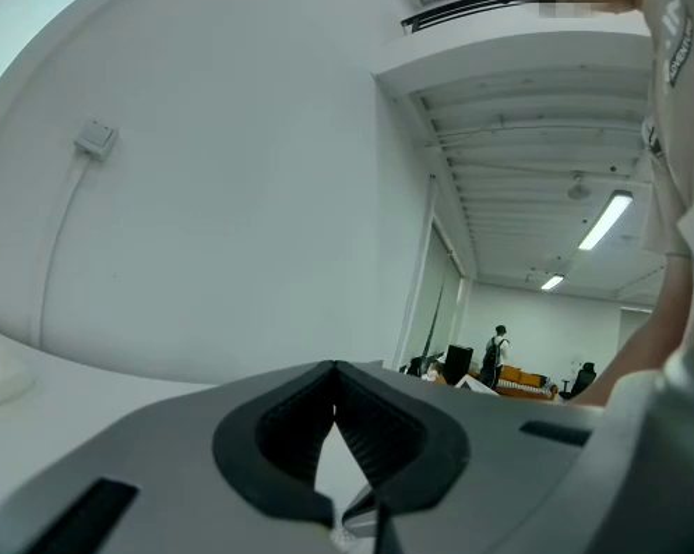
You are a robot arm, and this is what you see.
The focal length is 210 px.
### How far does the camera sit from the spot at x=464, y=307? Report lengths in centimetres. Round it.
454

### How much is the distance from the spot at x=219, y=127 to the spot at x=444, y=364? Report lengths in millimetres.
3975

